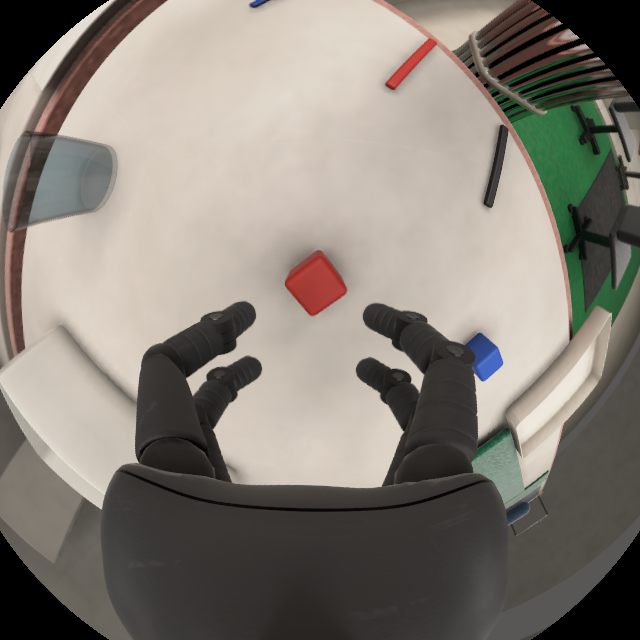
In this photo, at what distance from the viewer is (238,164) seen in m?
0.176

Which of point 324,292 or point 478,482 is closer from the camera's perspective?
point 478,482

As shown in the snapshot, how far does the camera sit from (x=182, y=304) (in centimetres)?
23.3

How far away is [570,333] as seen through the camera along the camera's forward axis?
1.004ft

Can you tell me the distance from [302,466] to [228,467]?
14.9 cm

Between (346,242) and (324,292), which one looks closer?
(324,292)

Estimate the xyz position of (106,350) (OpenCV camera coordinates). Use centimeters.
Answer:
(-34.7, 5.0, 25.9)

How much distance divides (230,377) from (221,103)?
0.836 ft

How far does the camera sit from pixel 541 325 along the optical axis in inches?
10.15

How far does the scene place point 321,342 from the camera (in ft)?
0.841

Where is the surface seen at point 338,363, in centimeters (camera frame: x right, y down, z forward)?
(2.2, 5.1, 26.9)

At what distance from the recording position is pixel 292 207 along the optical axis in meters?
0.197

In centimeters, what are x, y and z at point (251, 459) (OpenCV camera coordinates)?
(-12.6, 25.7, 35.9)

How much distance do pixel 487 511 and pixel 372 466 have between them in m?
0.443

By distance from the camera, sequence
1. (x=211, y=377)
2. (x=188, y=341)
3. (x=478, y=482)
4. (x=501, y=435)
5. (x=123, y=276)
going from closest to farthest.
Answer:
(x=478, y=482)
(x=188, y=341)
(x=211, y=377)
(x=123, y=276)
(x=501, y=435)

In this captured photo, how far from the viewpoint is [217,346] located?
3.65 inches

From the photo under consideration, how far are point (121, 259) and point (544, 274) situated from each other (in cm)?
57.9

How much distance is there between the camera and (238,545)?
0.018 metres

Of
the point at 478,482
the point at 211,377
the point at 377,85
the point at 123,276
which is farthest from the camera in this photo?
the point at 123,276

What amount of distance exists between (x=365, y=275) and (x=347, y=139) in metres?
0.138

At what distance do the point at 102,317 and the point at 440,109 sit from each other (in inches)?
20.01

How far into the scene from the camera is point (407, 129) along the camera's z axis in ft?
0.529

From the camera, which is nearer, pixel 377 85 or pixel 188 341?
pixel 188 341
